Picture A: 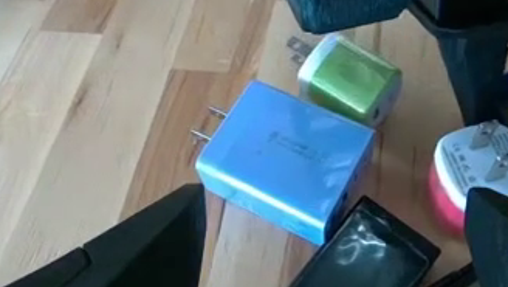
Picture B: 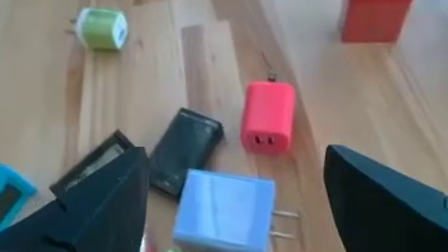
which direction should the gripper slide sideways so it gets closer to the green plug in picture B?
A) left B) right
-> A
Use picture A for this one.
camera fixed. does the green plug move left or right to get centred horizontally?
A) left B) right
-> A
